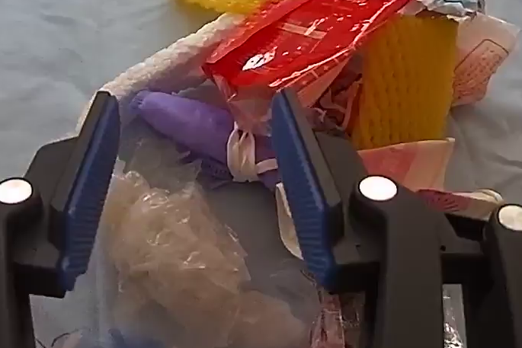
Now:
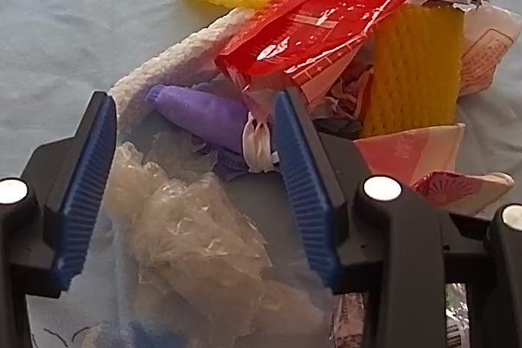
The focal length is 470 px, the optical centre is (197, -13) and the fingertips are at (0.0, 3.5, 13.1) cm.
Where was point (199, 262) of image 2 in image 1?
[177, 274]
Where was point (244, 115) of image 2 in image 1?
[230, 124]
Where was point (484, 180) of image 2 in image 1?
[471, 197]
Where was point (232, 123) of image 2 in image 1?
[217, 132]
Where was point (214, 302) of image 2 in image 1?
[191, 314]
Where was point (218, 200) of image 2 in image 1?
[198, 211]
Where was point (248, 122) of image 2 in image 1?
[233, 132]
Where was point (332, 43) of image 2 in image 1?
[320, 54]
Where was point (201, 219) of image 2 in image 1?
[180, 231]
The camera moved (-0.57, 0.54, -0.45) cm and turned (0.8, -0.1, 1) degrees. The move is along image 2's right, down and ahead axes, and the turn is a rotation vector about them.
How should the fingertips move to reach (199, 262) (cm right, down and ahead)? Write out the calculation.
Same point in image 1: (177, 274)
Lens distortion: too large to triangulate
Estimated depth ≈ 14.1 cm
Right of the camera ≈ 0.1 cm
Down from the camera ≈ 9.4 cm
From the fingertips = (right, down, depth) - fingertips = (0.1, 9.4, 14.1) - (0.0, 3.5, 13.1) = (0.1, 5.9, 1.0) cm
Between the fingers? no
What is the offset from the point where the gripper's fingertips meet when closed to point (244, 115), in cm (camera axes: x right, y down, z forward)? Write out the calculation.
Same point in image 1: (230, 124)
Lens distortion: small
With the camera's turn undone = (230, 124) rotated by (-0.8, 0.1, -1) degrees = (233, 131)
Disparity in y = 131 - 115 = 16 px
Pixels from centre = 131 - (-13) = 144 px
Depth = (focal length × move down - pixels from centre × move ahead) / disparity = (470 × 0.54 - 144 × (-0.45)) / 16 = (253.8 - (-64.8)) / 16 = 318.6 / 16 = 19.9 cm
Right of the camera ≈ 2.1 cm
Down from the camera ≈ 5.6 cm
From the fingertips = (right, down, depth) - fingertips = (2.1, 5.6, 19.9) - (0.0, 3.5, 13.1) = (2.1, 2.1, 6.8) cm
Between the fingers? no
